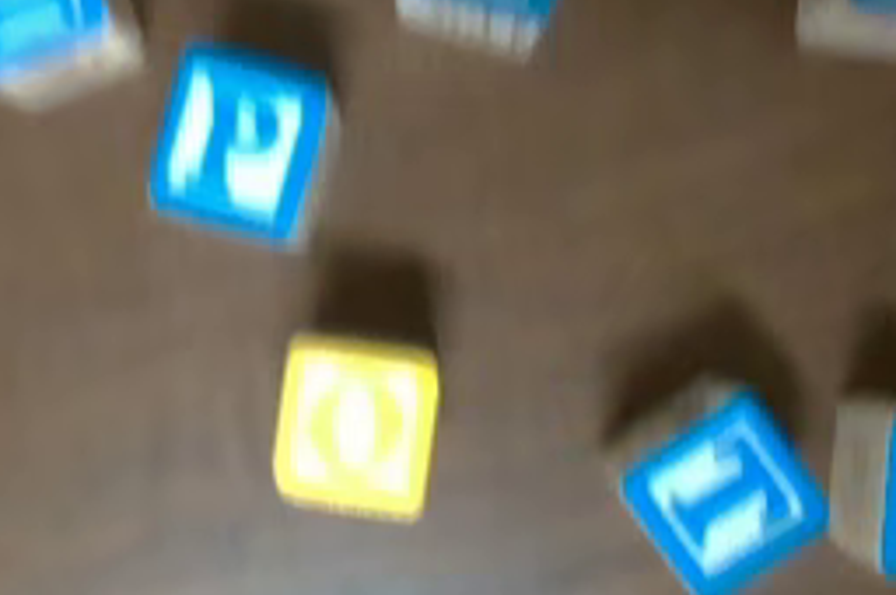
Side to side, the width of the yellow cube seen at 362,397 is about 3.0 centimetres.
